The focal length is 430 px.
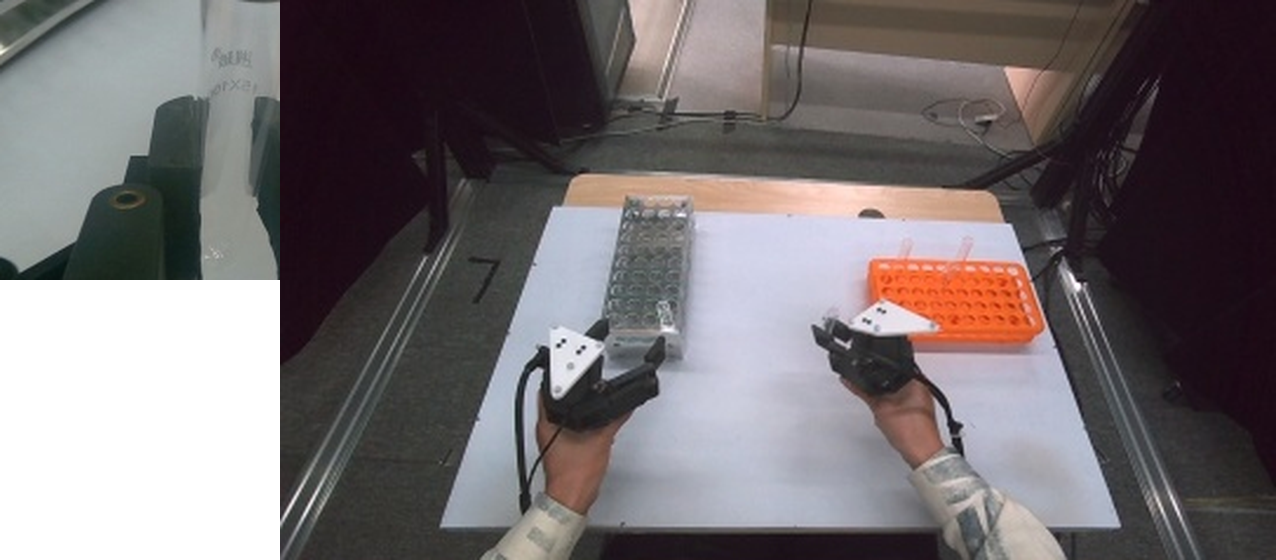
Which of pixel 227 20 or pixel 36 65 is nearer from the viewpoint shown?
pixel 227 20

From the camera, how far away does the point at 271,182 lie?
0.087 metres

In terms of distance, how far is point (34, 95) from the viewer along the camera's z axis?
26.2 centimetres

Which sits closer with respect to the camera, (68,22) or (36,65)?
(36,65)

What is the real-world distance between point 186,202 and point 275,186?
0.020 m

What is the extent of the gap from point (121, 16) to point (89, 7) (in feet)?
0.088

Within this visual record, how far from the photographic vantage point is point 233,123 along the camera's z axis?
0.083 meters

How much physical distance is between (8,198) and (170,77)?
0.114 metres

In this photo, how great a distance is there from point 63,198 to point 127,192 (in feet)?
0.468

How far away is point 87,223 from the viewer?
0.230 ft

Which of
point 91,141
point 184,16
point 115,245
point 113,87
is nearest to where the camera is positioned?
point 115,245

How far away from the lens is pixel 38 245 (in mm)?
200

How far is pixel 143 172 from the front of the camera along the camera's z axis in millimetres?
92

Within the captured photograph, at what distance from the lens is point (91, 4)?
0.316 meters

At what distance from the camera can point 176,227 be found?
0.266 feet

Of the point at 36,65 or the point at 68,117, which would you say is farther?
the point at 36,65

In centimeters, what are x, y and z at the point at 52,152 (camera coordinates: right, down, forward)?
(-4.5, 0.7, 23.3)

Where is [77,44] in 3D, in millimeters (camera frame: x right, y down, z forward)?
(-40, -63, 289)

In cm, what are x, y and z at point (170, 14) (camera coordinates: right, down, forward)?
(2.2, -8.8, 30.2)

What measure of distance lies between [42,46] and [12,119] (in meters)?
0.064

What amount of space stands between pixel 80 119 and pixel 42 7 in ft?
0.272

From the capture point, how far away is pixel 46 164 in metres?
0.229

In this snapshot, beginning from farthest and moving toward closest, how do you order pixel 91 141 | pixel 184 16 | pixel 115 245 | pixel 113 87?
pixel 184 16 → pixel 113 87 → pixel 91 141 → pixel 115 245
